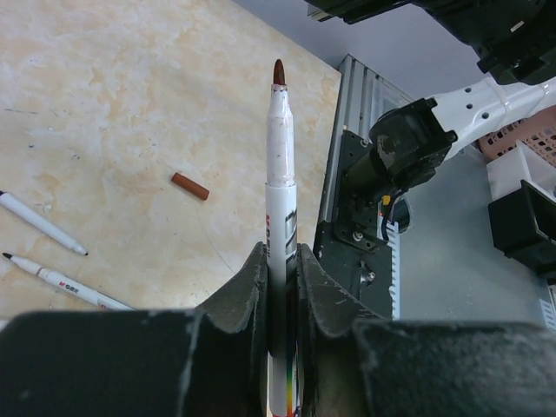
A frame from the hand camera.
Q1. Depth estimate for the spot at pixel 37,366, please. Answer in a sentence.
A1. It's roughly 3.1 cm from the lens.

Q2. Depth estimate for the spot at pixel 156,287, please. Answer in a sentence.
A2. It's roughly 30.8 cm from the lens.

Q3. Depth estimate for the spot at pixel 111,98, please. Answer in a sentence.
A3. It's roughly 36.8 cm from the lens.

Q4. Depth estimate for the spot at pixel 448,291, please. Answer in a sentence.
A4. It's roughly 50.0 cm from the lens.

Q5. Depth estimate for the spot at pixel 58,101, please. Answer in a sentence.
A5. It's roughly 33.7 cm from the lens.

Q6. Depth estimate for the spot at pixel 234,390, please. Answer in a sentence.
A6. It's roughly 6.1 cm from the lens.

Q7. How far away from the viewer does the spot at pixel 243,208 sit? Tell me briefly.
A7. Somewhere near 39.1 cm.

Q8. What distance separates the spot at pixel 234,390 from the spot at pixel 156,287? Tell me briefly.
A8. Just about 27.0 cm.

